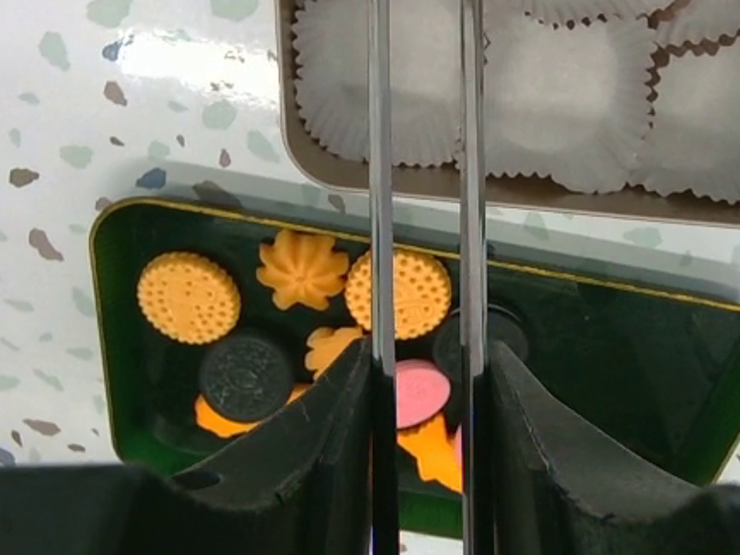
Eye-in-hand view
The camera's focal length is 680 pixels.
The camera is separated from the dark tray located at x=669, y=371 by 33.3 cm.
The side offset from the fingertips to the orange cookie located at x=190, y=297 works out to 11.4 cm left.
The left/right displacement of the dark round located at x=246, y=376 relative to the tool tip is 9.0 cm left.
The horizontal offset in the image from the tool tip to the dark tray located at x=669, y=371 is 11.6 cm right.
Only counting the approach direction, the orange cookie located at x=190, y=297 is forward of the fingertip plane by 11.1 cm.
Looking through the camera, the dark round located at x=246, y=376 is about 32.2 cm away.
